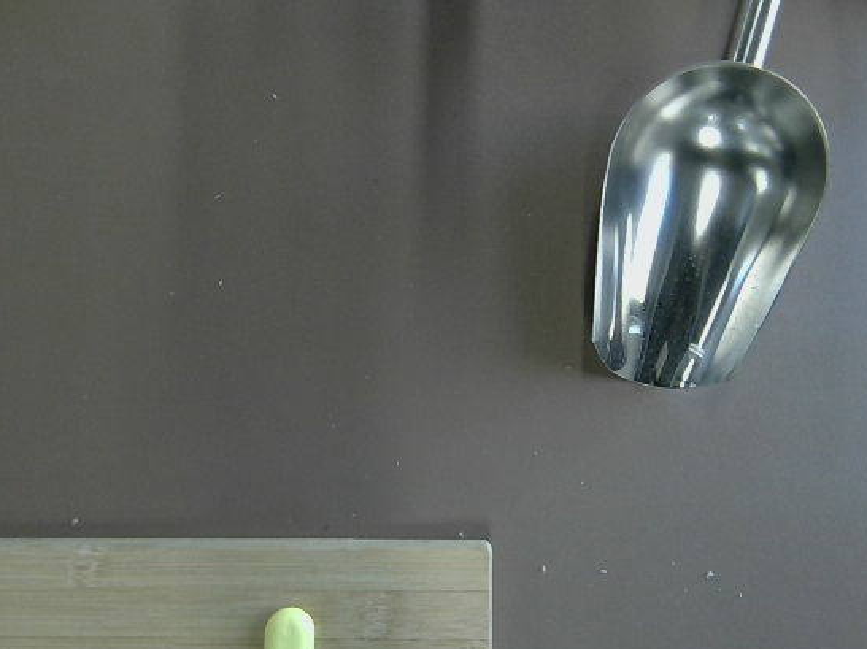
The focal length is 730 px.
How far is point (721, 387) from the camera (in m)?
0.359
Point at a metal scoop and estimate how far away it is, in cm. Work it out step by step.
Position in the image: (709, 224)
Edges: (608, 156), (825, 190)
Apparent size = √((825 - 608)² + (190 - 156)²) = 220 px
Physical size ≈ 9.6 cm
Depth = focal length · physical size / apparent size = 730 · 9.6 / 220 = 31.9 cm
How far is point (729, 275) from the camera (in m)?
0.335
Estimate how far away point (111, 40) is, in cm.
36.3
